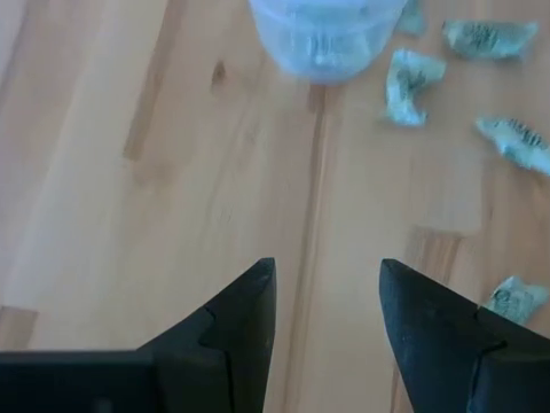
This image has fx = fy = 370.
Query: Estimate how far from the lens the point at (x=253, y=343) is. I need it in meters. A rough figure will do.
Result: 0.07 meters.
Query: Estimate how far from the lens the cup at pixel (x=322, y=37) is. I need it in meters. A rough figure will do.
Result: 0.18 meters.
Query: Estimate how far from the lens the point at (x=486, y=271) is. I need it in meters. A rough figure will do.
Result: 0.20 meters.
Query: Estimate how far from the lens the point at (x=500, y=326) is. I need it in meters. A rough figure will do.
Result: 0.06 meters.
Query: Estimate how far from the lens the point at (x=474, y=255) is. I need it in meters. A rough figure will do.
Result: 0.20 meters.
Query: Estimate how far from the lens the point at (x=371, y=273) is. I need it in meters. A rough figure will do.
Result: 0.20 meters.
